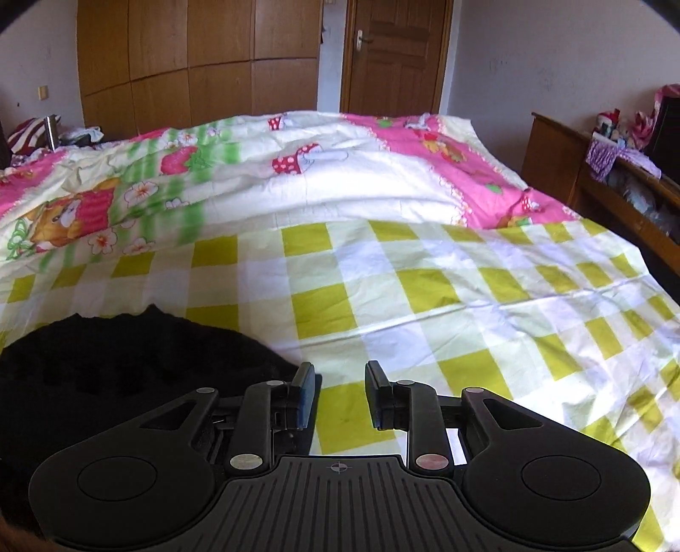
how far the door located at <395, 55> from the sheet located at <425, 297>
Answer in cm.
~259.4 centimetres
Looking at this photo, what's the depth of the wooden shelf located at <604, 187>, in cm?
75.5 centimetres from the camera.
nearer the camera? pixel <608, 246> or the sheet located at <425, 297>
That's the sheet located at <425, 297>.
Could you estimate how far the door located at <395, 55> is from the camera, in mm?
Approximately 2013 millimetres.
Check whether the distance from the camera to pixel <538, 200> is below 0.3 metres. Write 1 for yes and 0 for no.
0
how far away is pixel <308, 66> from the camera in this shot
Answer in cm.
Roughly 159.3 centimetres from the viewpoint.
